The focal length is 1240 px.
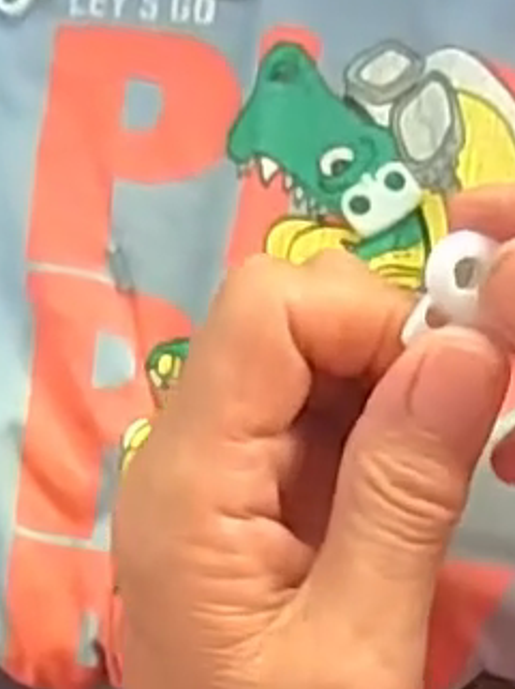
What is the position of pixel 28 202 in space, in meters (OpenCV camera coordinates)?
(-0.053, -0.032, 0.309)

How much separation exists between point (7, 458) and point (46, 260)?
0.155 ft

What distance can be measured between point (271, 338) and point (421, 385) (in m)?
0.026

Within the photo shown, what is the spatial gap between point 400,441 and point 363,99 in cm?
12.7

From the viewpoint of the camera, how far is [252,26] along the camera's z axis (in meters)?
0.320

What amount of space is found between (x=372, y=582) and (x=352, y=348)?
0.132ft

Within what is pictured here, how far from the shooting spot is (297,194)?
30.4 cm

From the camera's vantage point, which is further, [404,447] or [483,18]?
[483,18]

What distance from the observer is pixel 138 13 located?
32.5cm

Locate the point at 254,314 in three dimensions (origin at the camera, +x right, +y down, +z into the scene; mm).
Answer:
(0, -5, 209)

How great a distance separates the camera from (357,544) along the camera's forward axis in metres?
0.209

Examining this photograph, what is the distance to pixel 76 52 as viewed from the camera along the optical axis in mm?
322

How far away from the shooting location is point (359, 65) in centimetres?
31.4

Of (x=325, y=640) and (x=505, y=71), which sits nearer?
(x=325, y=640)

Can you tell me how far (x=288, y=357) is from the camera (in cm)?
21.2

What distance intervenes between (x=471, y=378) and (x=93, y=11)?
16.3cm

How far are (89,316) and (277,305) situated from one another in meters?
0.097

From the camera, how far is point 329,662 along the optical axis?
0.668ft

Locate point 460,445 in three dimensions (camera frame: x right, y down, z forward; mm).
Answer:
(35, 17, 211)

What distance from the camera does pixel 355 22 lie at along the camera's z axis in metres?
0.317
